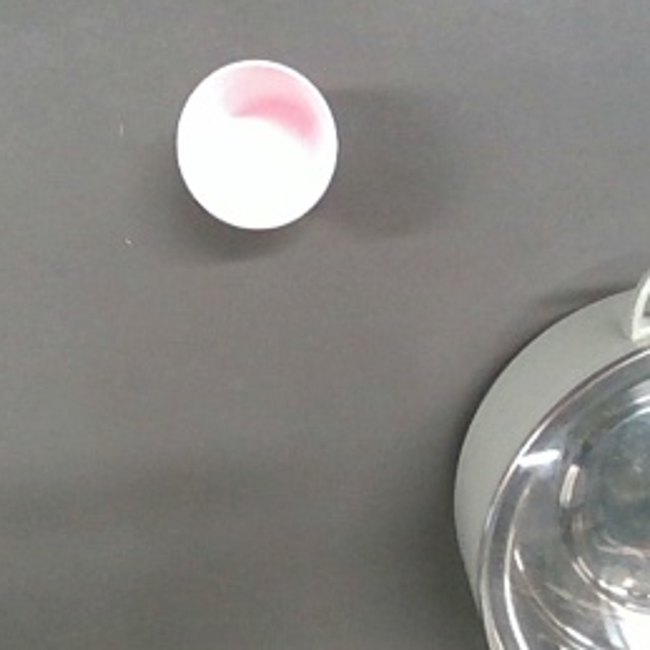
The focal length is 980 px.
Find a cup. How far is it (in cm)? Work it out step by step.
Pixel: (254, 139)
Edge pixels: (257, 61), (257, 229)
Apparent size = 229 - 61 = 168 px
Physical size ≈ 7.9 cm
Depth = focal length × physical size / apparent size = 980 × 7.9 / 168 = 46.1 cm
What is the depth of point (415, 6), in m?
0.513
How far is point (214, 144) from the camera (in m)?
0.497
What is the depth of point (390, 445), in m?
0.581
